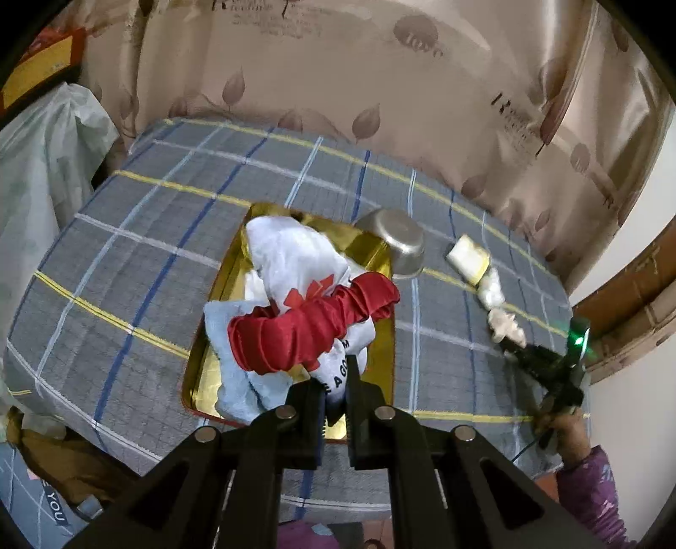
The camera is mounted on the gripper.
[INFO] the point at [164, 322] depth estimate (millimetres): 227
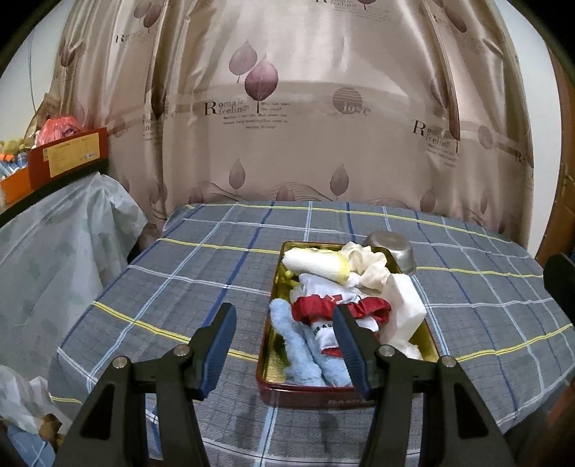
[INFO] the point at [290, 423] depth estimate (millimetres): 155
